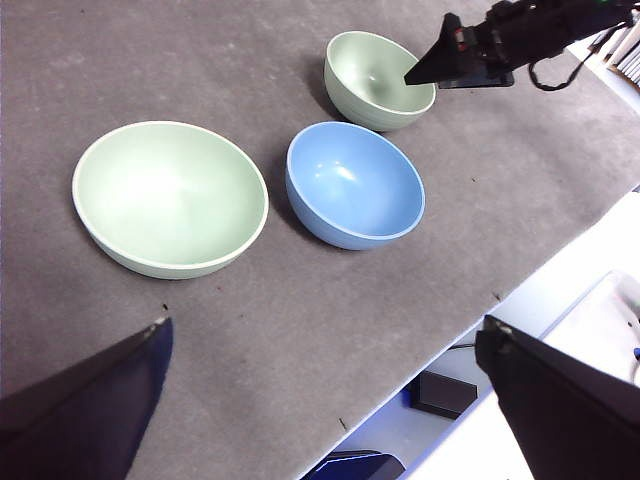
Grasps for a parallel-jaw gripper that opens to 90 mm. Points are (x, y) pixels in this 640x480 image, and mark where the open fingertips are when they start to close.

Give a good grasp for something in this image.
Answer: [[350, 193], [416, 235]]

